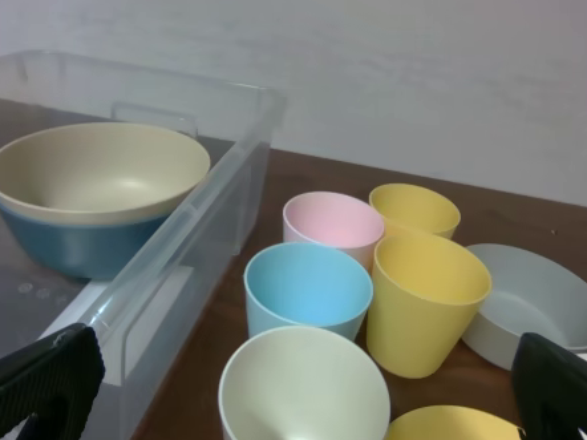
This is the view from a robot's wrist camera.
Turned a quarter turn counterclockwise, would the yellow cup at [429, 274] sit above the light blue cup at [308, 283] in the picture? Yes
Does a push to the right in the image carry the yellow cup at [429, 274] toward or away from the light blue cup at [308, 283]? Away from
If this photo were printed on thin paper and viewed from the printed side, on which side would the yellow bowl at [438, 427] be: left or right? Right
